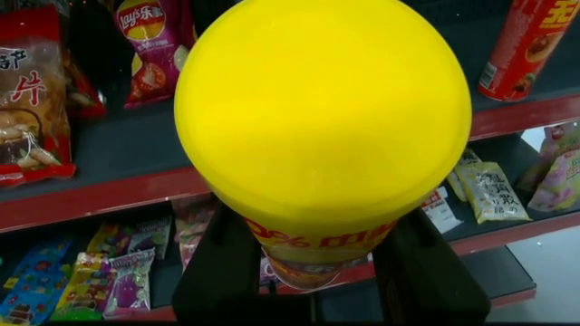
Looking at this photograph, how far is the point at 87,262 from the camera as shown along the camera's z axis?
0.73 meters

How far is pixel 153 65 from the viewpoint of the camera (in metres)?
0.47

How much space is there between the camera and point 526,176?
77.7 cm

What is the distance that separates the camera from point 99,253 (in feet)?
2.46

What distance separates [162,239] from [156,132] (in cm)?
42.5

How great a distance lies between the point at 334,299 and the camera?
1.02 metres

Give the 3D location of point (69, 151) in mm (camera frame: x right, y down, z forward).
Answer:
(-306, -24, 405)

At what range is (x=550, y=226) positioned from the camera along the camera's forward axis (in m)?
0.77

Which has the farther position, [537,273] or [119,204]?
[537,273]

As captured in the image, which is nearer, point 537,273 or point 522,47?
point 522,47

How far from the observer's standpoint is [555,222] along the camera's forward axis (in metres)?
0.77

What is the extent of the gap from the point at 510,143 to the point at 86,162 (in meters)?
1.09

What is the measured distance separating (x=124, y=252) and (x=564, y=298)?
1.47 metres

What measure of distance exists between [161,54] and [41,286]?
656mm

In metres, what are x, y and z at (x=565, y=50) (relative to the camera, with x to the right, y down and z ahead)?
(0.470, -0.203, 0.503)

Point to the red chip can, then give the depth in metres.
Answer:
(529, 49), 0.383 metres

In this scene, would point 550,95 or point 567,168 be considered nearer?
point 550,95

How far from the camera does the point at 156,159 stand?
390 mm
